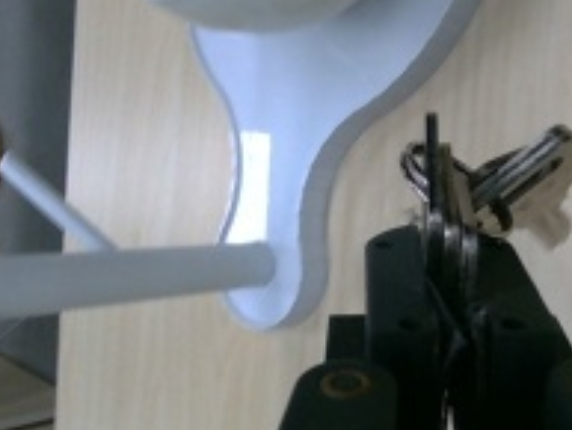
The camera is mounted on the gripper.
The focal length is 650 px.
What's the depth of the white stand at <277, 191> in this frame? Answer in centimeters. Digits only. 29.3
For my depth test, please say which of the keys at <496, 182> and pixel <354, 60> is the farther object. pixel <354, 60>
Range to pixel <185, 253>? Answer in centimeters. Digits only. 26.6
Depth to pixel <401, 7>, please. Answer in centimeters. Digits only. 24.5
